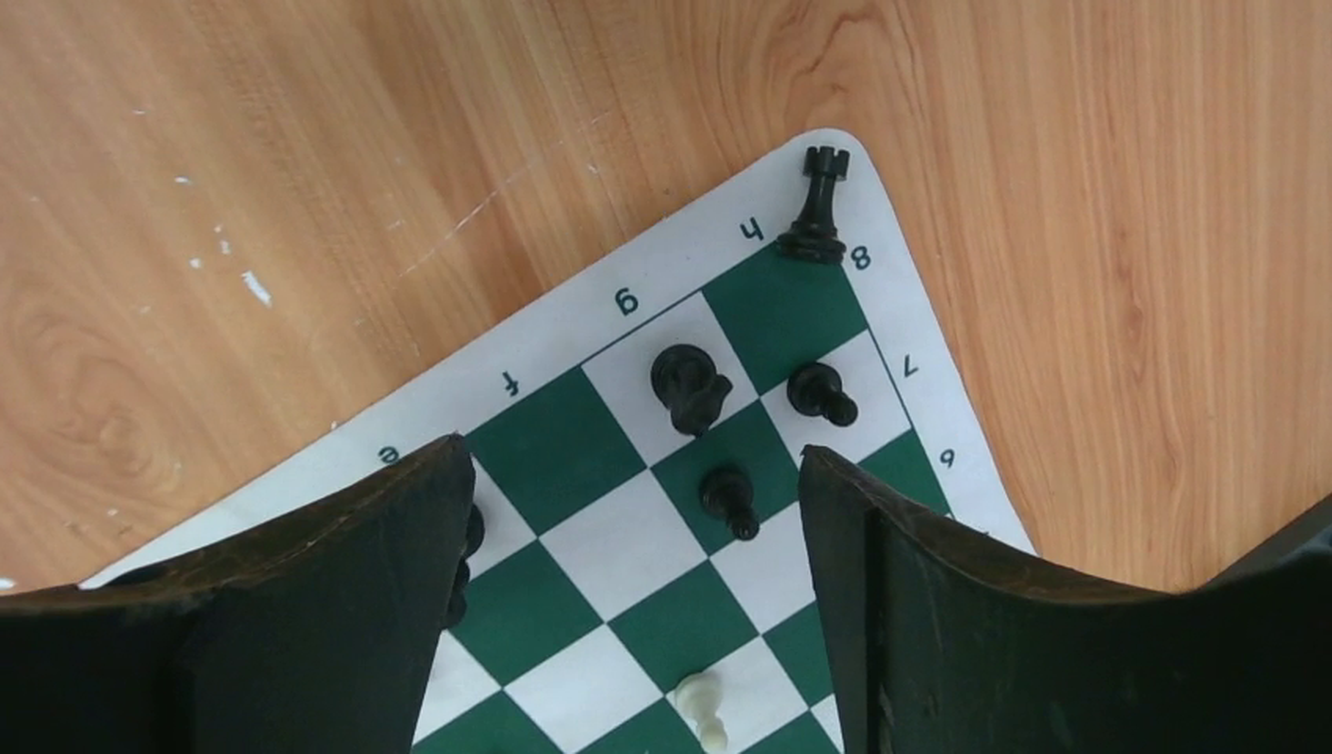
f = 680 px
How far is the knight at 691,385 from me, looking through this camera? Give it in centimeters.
17.1 centimeters

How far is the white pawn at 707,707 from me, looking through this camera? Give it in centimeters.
22.0 centimeters

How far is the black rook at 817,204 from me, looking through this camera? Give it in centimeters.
16.9 centimeters

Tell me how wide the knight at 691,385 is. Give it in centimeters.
1.7 centimeters

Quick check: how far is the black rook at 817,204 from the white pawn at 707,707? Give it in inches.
6.4 inches

